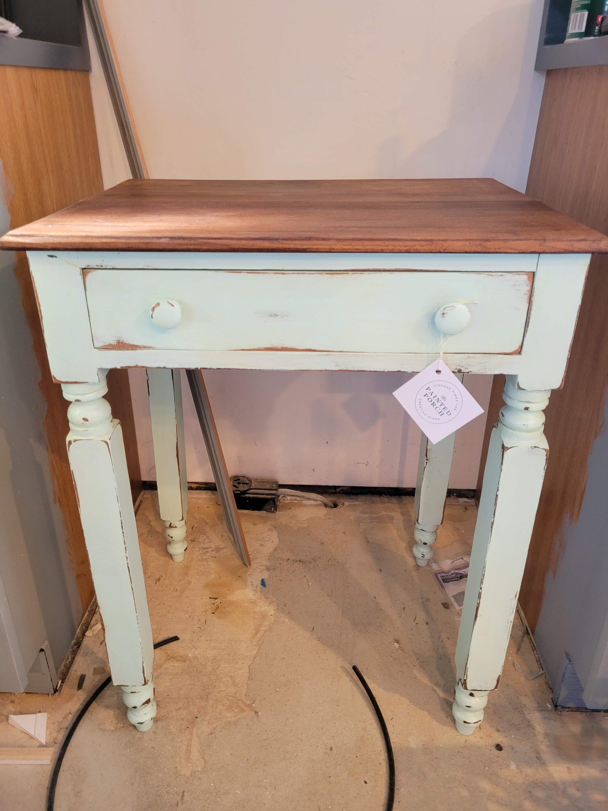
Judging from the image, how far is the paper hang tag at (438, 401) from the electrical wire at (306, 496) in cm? 64.7 cm
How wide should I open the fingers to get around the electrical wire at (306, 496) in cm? 0.9 cm
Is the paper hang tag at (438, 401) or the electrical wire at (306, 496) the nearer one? the paper hang tag
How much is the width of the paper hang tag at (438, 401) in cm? 6.5 cm
